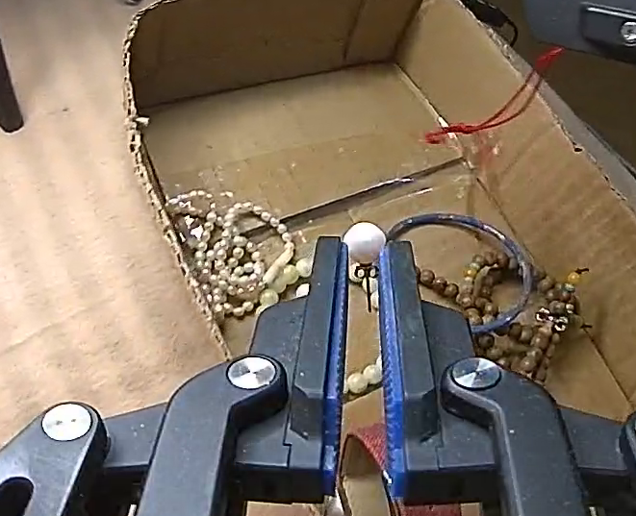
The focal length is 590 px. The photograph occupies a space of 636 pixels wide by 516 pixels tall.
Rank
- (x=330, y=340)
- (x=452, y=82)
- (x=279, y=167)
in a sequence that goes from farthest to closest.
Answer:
(x=452, y=82) → (x=279, y=167) → (x=330, y=340)

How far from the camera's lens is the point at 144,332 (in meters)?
0.230

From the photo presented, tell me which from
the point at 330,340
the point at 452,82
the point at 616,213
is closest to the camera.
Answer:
the point at 330,340

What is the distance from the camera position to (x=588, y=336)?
26.9 centimetres

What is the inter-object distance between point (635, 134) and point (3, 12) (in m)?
0.951

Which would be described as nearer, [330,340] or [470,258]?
[330,340]

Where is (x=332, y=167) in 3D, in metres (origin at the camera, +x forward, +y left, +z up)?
(0.282, -0.007, 0.043)

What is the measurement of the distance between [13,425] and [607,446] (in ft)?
0.656

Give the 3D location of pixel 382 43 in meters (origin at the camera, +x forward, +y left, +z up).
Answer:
(0.313, -0.036, 0.119)

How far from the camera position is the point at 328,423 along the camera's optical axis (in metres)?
0.083

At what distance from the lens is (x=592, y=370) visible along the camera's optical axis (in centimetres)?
26.1

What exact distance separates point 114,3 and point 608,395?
0.339 metres

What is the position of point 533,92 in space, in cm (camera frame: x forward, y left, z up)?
(26.0, -10.3, 7.6)

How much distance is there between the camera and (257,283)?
0.243m

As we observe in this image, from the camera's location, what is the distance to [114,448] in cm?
7.7

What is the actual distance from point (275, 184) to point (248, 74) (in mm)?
63

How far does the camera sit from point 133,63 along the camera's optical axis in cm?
23.6

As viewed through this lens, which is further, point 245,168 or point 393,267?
point 245,168

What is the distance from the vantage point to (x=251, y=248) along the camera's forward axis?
251 millimetres

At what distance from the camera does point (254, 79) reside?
0.290m

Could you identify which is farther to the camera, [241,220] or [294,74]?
[294,74]

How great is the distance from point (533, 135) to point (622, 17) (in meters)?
0.148

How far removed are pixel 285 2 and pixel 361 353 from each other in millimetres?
163
